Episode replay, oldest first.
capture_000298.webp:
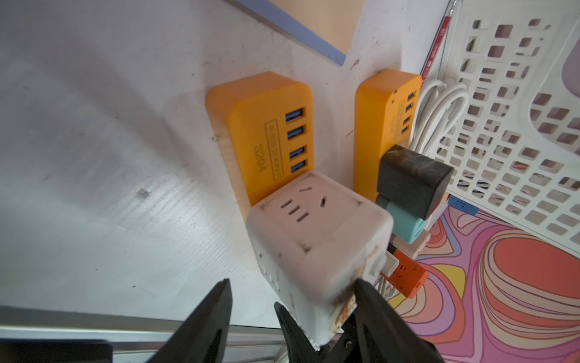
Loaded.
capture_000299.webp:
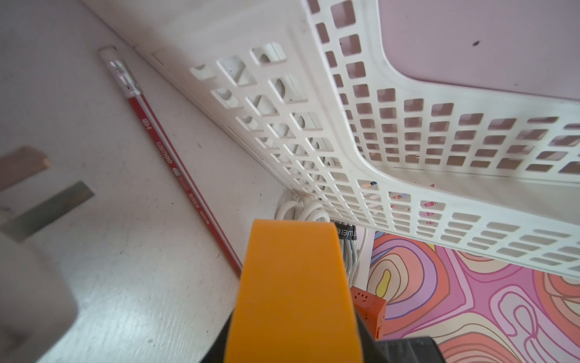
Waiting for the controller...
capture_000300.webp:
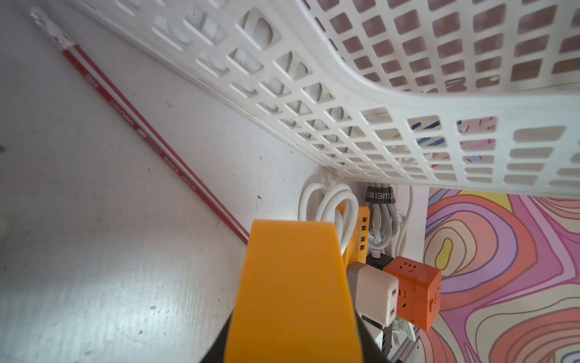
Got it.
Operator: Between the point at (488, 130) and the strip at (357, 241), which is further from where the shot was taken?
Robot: the strip at (357, 241)
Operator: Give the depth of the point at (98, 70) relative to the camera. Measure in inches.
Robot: 3.8 inches
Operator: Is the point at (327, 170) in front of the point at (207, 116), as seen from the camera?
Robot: no
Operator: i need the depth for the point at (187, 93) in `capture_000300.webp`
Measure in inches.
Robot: 5.0 inches
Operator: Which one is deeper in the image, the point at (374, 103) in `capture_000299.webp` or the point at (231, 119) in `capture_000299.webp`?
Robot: the point at (374, 103) in `capture_000299.webp`
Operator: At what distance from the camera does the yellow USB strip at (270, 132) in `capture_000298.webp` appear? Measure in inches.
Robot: 4.1 inches
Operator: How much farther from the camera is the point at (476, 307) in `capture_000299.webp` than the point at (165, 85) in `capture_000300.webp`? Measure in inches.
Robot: 17.8 inches
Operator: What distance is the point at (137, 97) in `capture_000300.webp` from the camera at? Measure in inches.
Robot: 4.3 inches
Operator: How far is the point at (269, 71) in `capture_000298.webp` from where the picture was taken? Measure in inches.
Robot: 4.7 inches
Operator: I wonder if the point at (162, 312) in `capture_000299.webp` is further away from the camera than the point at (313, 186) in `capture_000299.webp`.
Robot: no
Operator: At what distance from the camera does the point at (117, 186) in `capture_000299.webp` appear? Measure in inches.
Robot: 3.9 inches
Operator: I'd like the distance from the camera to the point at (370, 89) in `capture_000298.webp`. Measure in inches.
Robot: 6.6 inches
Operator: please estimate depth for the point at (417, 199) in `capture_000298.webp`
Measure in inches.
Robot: 7.1 inches
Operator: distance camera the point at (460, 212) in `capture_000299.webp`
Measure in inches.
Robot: 5.5 inches
